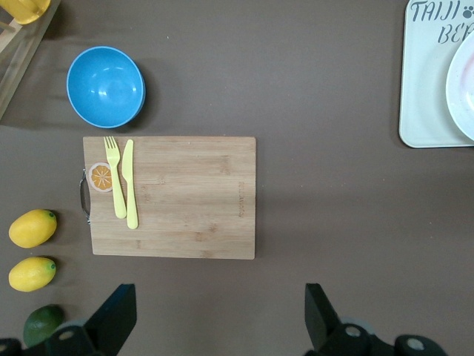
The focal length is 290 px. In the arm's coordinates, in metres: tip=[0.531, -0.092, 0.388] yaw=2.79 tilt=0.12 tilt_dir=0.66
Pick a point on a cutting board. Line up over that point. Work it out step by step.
Cutting board: pixel (195, 182)
Going straight down, the gripper lands at: (247, 175)
Error right in the picture ≈ -0.099 m
Error up in the picture ≈ -0.012 m
Picture right, in the arm's axes = (cos(yaw), sin(yaw)) = (cos(2.79), sin(2.79)) = (-0.939, 0.344)
Picture up, in the arm's axes = (-sin(yaw), cos(yaw)) = (-0.344, -0.939)
Move = error right × picture right + error up × picture up = -0.099 × (-0.939, 0.344) + (-0.012) × (-0.344, -0.939) = (0.097, -0.023) m
Goal = tip + move = (0.531, -0.092) + (0.097, -0.023) = (0.628, -0.115) m
Length of the move = √(0.097² + (-0.023)²) = 0.100 m
Lined up to begin with (within 0.02 m)? 0.100 ≥ 0.02, so no
